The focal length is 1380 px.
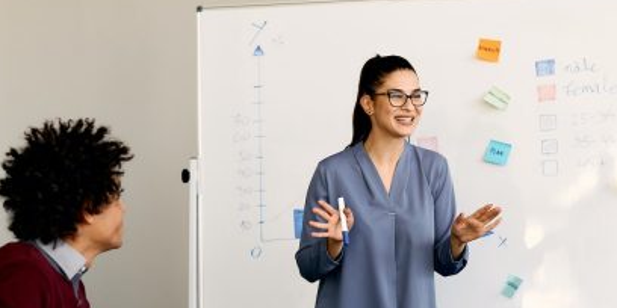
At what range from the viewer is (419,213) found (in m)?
3.56

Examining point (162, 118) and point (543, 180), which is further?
point (162, 118)

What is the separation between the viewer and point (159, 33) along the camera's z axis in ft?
19.1

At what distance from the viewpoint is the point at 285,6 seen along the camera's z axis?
457 centimetres

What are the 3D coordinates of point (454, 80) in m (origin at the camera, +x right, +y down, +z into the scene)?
(0.46, -0.23, 4.36)

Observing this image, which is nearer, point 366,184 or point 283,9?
point 366,184

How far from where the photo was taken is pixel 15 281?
7.86 feet

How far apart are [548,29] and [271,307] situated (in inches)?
49.7

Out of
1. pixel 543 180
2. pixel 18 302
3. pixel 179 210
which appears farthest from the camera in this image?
pixel 179 210

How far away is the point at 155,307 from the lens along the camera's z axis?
5.73m

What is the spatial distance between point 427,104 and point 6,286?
2203mm

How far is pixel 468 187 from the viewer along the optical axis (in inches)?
170

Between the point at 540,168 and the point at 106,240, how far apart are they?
2002 mm

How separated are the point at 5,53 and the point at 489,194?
9.64 ft

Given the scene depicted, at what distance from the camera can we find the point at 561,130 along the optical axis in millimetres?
4236

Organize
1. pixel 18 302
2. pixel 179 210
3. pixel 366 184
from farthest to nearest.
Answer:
pixel 179 210
pixel 366 184
pixel 18 302

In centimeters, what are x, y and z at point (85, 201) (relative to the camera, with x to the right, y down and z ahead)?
(-41, 9, 255)

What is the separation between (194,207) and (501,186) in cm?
104

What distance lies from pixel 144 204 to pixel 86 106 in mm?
589

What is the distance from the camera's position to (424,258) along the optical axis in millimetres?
3536

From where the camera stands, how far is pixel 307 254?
11.5ft

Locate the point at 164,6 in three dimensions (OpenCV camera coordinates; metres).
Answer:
(-0.60, -0.61, 5.82)

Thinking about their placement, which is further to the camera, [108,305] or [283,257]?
[108,305]
